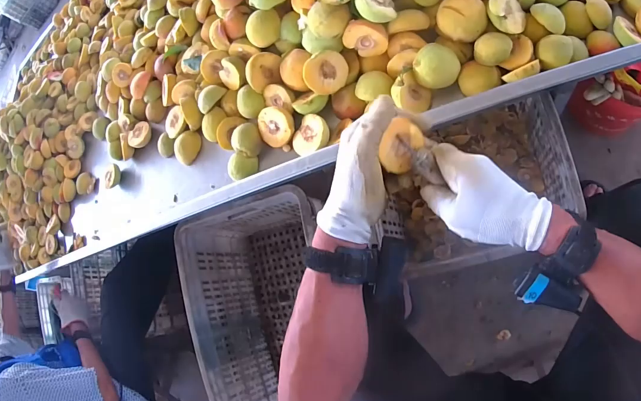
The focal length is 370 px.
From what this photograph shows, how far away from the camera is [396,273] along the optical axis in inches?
15.39

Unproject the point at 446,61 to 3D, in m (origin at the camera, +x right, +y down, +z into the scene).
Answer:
(0.154, -0.175, 0.417)

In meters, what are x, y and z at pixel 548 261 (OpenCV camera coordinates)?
(0.201, 0.059, 0.280)

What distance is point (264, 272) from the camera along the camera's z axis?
985 mm

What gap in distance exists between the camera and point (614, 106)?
52.1 cm

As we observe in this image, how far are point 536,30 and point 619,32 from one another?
0.122 meters

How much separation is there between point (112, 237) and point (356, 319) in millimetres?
614

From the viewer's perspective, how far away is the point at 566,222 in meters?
0.266

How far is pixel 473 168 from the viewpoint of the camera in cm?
30.7

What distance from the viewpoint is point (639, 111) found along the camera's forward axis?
1.578ft

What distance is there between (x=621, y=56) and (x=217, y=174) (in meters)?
0.632

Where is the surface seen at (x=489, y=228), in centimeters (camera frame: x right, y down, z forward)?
(14.4, 2.6, 29.3)

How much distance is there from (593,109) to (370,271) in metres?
0.589

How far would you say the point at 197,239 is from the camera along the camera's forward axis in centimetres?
83.3

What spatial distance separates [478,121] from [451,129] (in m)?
0.071

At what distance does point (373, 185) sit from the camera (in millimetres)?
338

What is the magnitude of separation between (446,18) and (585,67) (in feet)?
0.609

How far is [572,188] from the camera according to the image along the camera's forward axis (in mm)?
475
